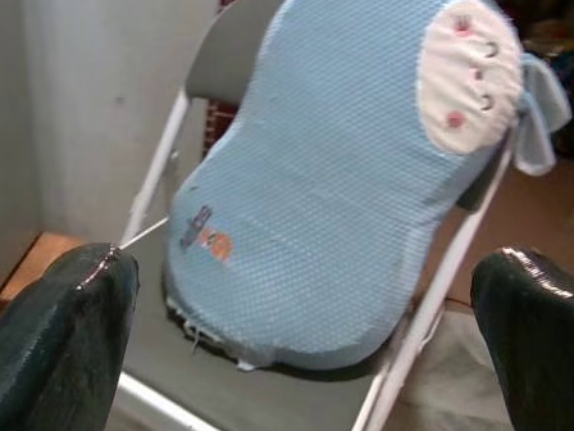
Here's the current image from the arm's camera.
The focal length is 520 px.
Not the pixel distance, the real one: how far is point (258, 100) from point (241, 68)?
About 0.089 m
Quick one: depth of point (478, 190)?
About 0.560 m
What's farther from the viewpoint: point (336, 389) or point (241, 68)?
Point (241, 68)
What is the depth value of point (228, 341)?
About 0.546 m
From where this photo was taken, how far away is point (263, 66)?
About 0.599 m
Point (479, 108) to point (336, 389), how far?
About 0.324 m
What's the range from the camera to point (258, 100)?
About 0.600 m
